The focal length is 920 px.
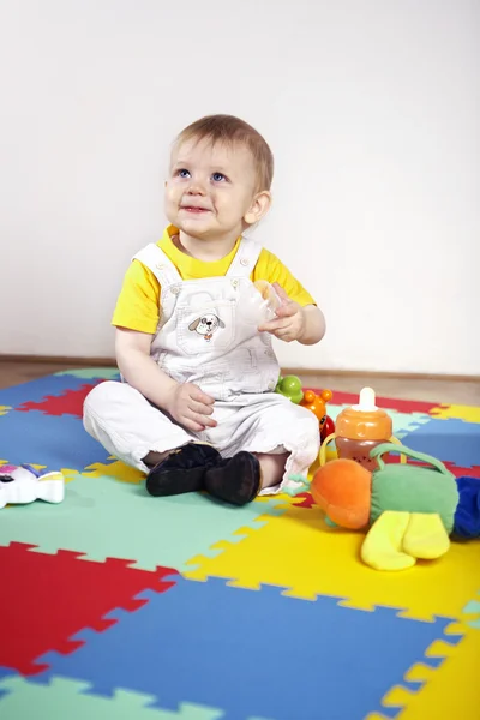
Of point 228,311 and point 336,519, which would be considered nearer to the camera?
point 336,519

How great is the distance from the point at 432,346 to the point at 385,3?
843 mm

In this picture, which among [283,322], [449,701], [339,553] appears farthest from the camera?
[283,322]

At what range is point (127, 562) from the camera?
1.01 meters

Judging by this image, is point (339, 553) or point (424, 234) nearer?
point (339, 553)

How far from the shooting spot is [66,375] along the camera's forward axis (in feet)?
7.43

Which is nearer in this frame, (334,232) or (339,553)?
(339,553)

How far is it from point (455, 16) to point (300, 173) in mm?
518

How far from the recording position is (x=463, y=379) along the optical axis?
7.62 ft

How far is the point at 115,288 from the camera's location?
2.42m

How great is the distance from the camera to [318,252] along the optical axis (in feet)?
7.63

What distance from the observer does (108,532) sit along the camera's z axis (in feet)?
3.65

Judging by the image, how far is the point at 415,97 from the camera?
223cm

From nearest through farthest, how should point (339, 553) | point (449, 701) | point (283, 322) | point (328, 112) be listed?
point (449, 701) < point (339, 553) < point (283, 322) < point (328, 112)

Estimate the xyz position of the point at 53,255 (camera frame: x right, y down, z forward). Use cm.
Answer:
(-50, -28, 245)

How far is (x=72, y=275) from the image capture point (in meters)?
2.45

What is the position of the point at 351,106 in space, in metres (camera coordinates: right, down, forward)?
(0.27, -0.62, 2.25)

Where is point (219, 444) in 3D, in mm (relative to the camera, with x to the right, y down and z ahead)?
(-32, 130, 1406)

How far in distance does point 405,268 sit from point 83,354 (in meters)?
0.88

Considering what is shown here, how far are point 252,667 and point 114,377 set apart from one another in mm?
1501

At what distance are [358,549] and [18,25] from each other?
186 centimetres

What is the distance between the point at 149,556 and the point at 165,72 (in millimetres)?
1610

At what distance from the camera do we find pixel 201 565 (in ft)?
3.31
